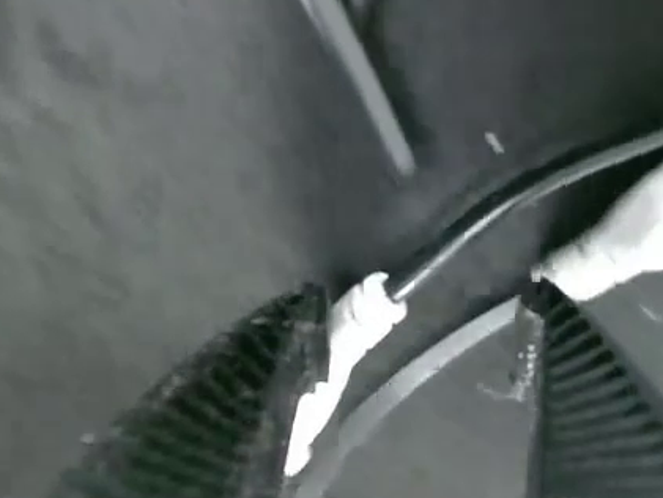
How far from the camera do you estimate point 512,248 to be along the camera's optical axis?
0.429 ft

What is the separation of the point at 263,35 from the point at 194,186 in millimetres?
29

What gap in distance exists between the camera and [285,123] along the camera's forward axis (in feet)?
0.355

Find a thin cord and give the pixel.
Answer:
(575,172)

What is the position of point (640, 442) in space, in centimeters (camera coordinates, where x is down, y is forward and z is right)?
(2.4, 8.9, 3.9)

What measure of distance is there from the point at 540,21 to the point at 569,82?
0.012 m

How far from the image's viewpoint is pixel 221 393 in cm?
10.3

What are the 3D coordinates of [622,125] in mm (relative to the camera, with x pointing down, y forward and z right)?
(-20, 113, 47)

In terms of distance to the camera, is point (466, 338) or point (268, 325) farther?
point (466, 338)

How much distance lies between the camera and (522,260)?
5.24 inches

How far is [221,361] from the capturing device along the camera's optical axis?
10.9 cm

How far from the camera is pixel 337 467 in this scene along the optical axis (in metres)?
0.178

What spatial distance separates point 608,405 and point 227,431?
0.051 metres

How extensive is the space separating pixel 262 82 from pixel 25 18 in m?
0.031

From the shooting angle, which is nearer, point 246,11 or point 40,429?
point 246,11

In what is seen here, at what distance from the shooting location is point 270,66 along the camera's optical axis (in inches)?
3.99

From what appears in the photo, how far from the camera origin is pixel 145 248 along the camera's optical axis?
0.123 metres

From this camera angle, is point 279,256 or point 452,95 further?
point 279,256
